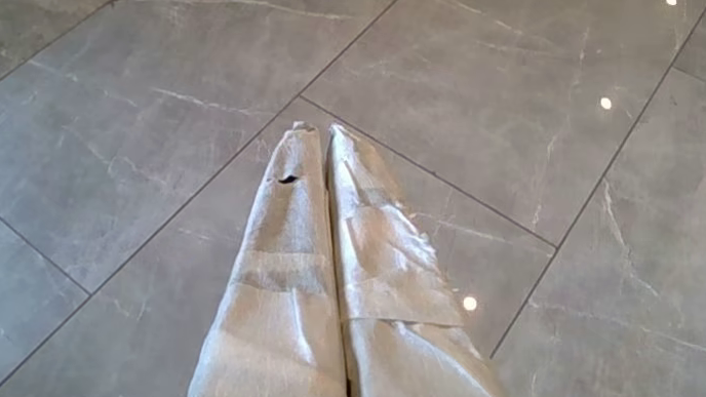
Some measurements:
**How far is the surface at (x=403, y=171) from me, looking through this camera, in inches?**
36.4 in

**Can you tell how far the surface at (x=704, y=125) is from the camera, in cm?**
102.4 cm

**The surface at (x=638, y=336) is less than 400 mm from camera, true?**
no

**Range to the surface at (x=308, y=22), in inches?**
41.9 in

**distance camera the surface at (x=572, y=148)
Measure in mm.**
973 mm

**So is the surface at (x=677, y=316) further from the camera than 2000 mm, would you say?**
no

